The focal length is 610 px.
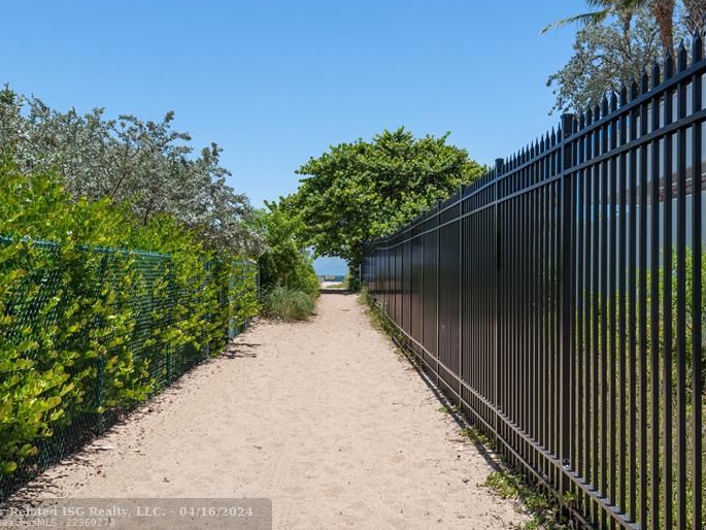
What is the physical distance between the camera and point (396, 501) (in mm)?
4471

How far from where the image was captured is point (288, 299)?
59.7ft

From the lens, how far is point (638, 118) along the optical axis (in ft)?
10.1

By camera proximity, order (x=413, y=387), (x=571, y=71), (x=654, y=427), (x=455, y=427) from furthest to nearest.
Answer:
(x=571, y=71) → (x=413, y=387) → (x=455, y=427) → (x=654, y=427)

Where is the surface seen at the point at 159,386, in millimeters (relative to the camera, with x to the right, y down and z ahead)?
(-2567, 1604, 8023)

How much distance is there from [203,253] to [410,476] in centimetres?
658

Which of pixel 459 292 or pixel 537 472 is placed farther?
pixel 459 292

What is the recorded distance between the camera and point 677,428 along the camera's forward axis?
268 centimetres

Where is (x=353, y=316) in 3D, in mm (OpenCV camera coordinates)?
(-2, 1715, 20507)

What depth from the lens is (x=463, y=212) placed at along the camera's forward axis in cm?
677

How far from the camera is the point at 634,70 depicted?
2820 cm

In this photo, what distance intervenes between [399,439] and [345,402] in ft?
5.76

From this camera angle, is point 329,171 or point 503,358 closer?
point 503,358

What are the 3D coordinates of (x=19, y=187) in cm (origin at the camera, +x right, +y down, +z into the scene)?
(-302, -70, 545)

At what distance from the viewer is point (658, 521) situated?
2.84m

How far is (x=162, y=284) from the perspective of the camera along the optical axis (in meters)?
7.88

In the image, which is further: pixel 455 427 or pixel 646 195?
pixel 455 427

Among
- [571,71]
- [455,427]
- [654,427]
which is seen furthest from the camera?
[571,71]

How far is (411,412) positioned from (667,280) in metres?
4.74

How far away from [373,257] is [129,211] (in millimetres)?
12186

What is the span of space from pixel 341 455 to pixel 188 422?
2107mm

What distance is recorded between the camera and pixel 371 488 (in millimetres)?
4729

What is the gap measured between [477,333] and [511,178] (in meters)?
1.74
